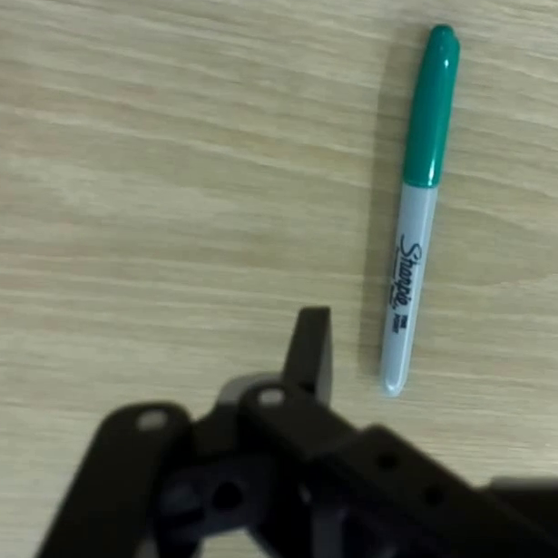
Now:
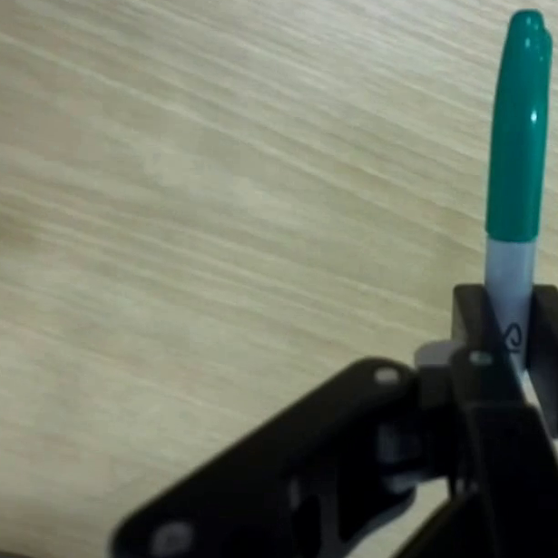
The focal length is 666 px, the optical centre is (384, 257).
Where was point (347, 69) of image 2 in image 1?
[283, 30]
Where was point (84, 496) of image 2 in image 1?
hidden
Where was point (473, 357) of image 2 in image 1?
on the gripper
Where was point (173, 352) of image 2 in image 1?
[159, 390]
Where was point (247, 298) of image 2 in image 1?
[227, 318]
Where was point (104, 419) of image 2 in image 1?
hidden
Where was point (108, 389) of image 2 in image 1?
hidden
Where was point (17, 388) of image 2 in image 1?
out of view
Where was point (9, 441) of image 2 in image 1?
[4, 516]
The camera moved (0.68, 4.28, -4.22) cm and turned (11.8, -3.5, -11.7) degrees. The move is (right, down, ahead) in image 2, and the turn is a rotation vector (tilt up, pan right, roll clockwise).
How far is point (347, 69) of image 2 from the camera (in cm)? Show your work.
Match in image 1: (283, 30)
Lens distortion: small
Corrected for the turn = (283, 30) rotated by (-11.8, 3.5, 11.7) degrees = (360, 164)
Disparity in y = 164 - 69 = 95 px
Pixels from centre = 164 - 257 = -93 px
Depth = (focal length * move down - pixels from centre * move ahead) / disparity = (666 * 4.28 - (-93) * (-4.22)) / 95 = (2850.48 - 392.46) / 95 = 2458.02 / 95 = 25.9 cm
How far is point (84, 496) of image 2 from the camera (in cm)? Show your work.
Match in image 1: hidden, so can't triangulate
Depth ≈ 29.3 cm
